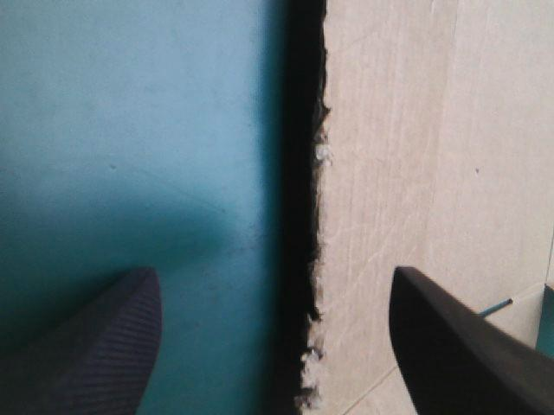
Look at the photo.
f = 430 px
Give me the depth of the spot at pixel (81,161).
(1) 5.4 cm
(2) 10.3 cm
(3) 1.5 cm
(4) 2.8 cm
2
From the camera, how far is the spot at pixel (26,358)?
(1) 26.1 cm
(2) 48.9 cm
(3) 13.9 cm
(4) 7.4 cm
4
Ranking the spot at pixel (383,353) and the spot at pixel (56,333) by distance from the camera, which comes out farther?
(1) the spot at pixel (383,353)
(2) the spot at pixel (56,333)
1
